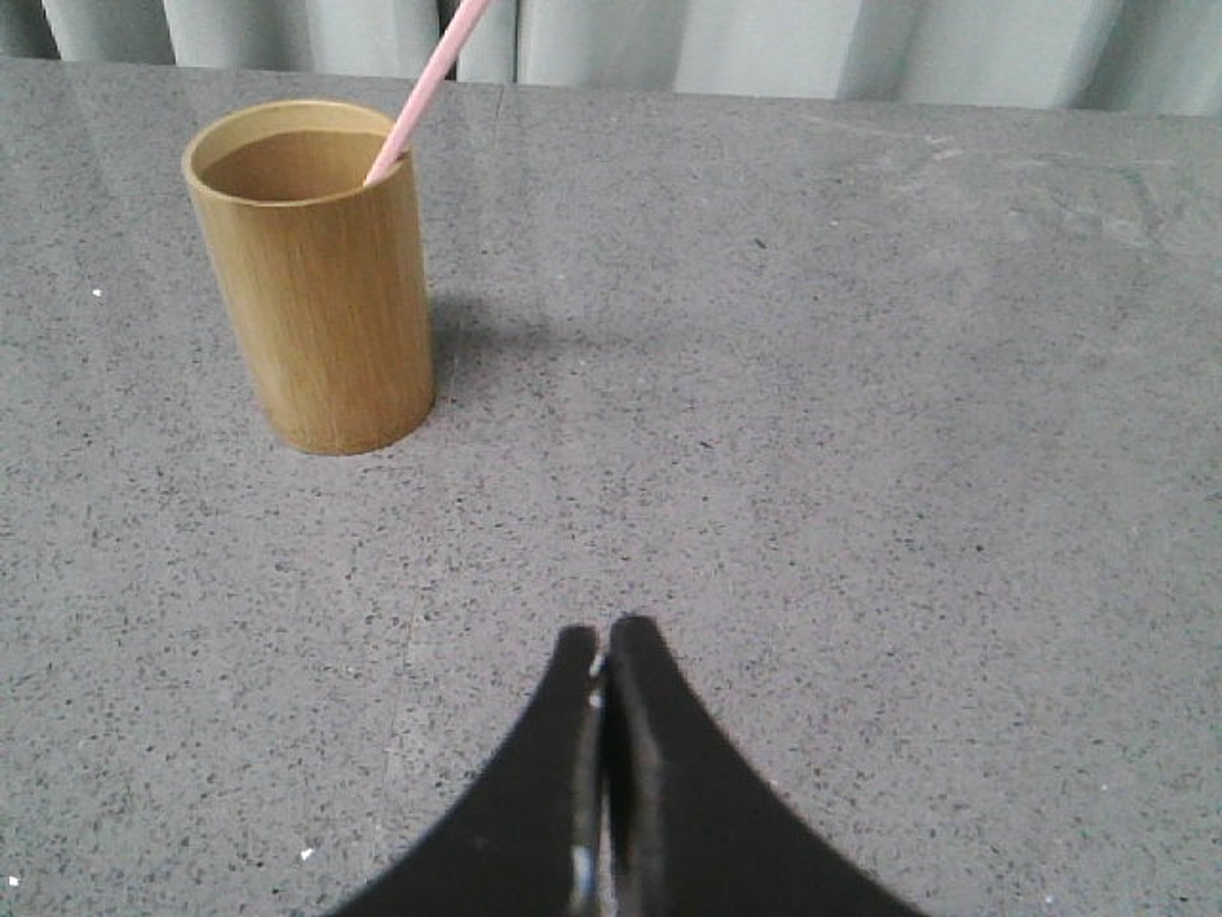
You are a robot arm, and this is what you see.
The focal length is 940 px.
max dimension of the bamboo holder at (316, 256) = 0.146m
